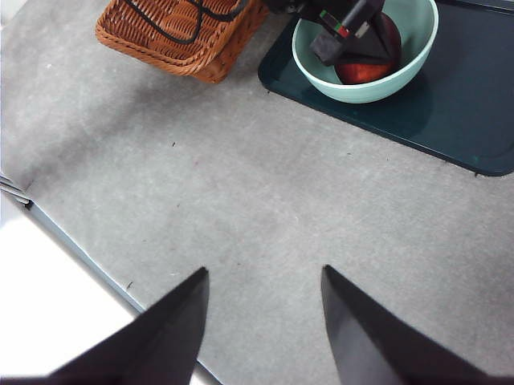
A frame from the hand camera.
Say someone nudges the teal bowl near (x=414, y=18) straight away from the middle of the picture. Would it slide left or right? right
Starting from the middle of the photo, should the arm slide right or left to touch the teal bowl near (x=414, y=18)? right
